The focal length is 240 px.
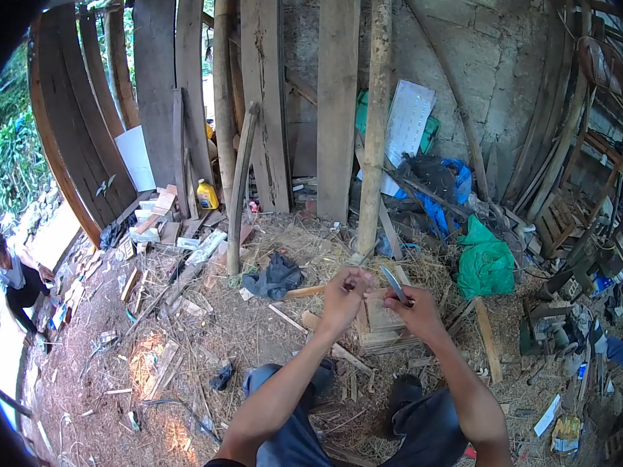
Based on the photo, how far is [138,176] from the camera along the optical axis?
150.7 centimetres

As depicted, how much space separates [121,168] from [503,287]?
2.535 meters

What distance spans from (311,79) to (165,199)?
3.688 feet

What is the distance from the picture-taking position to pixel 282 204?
51.70 inches

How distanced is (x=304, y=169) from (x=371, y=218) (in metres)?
0.604

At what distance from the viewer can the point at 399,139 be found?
3.866 ft

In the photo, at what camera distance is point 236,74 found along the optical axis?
1134 millimetres

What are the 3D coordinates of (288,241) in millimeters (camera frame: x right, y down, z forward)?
(-117, 42, 1209)

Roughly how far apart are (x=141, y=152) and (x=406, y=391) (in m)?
2.128

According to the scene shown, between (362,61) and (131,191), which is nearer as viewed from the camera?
(362,61)

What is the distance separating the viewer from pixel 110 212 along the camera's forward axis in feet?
4.300

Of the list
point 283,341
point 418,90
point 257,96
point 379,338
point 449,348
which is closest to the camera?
point 449,348

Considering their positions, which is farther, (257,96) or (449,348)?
(257,96)

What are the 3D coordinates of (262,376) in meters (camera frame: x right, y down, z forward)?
(-0.093, 0.252, 0.368)

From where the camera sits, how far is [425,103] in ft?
3.551

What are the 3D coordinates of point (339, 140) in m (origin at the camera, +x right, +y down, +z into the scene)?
(0.122, -0.423, 1.035)

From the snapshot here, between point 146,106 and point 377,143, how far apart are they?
4.793 ft

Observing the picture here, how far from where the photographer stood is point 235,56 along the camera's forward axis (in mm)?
1089

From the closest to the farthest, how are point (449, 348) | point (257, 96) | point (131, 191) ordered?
point (449, 348) < point (257, 96) < point (131, 191)

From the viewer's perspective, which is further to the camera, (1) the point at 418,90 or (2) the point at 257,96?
(1) the point at 418,90

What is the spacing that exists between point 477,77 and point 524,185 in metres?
0.853

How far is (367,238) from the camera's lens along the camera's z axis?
1020mm

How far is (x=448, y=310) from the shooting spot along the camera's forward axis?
832mm
